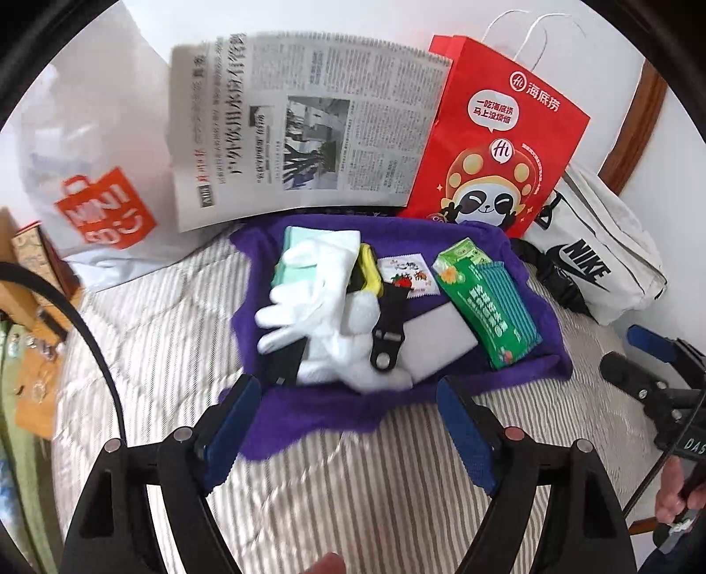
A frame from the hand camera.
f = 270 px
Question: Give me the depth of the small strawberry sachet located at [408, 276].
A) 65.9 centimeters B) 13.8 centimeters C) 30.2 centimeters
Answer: C

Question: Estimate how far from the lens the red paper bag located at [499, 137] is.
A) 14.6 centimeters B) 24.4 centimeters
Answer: B

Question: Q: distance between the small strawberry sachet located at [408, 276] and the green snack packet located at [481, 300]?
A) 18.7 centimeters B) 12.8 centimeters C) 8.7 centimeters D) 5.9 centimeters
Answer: C

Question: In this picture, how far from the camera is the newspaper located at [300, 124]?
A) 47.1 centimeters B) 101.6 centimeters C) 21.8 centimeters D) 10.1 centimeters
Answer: C

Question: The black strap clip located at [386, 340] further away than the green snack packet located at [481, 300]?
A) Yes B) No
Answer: B

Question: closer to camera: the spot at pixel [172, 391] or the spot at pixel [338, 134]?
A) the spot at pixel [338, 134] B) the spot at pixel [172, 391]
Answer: B

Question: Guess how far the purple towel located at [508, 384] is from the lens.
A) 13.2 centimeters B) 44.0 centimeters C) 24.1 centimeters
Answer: C

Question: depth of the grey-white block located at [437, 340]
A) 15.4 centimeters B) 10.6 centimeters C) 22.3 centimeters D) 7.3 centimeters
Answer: C

